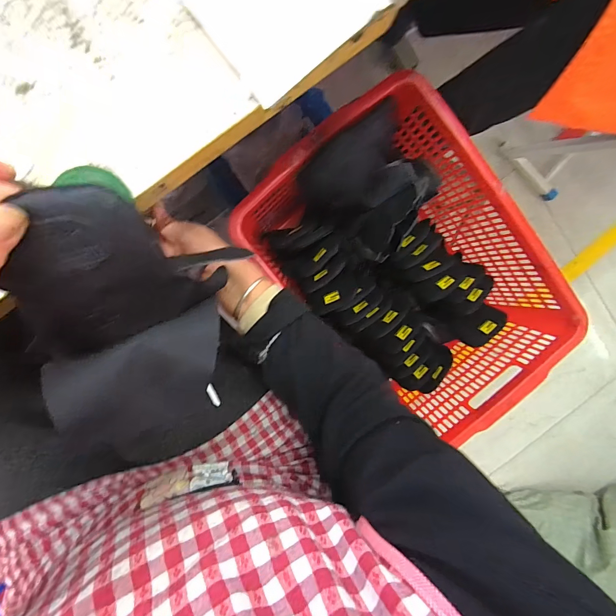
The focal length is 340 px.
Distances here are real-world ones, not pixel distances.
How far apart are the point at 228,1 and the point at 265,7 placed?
0.096 ft

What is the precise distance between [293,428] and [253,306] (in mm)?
157

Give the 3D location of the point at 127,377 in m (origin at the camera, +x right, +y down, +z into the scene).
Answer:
(-0.139, 0.054, 0.260)

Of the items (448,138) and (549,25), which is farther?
(448,138)

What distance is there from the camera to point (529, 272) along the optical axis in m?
0.647

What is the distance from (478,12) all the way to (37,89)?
999mm

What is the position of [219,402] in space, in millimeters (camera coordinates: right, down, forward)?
(-101, 107, 383)

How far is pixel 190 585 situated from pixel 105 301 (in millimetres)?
171

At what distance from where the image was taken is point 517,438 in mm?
1176

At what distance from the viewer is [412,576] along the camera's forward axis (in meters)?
0.170

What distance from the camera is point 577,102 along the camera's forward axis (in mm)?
474

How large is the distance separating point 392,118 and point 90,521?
706 millimetres

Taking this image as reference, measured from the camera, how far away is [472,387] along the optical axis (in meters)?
0.692

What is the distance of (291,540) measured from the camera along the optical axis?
194 millimetres

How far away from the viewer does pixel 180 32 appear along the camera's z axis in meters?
0.266

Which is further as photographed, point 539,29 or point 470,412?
point 470,412

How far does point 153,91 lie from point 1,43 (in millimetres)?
112

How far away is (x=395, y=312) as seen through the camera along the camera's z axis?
65.3cm

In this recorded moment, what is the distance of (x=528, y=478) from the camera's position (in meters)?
1.181

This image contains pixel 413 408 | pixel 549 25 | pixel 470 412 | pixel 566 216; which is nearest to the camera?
pixel 549 25

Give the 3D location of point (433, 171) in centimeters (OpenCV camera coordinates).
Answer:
(23.1, -25.1, 62.0)

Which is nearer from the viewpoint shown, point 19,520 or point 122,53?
point 122,53

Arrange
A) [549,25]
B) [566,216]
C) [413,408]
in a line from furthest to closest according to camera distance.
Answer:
[566,216], [413,408], [549,25]
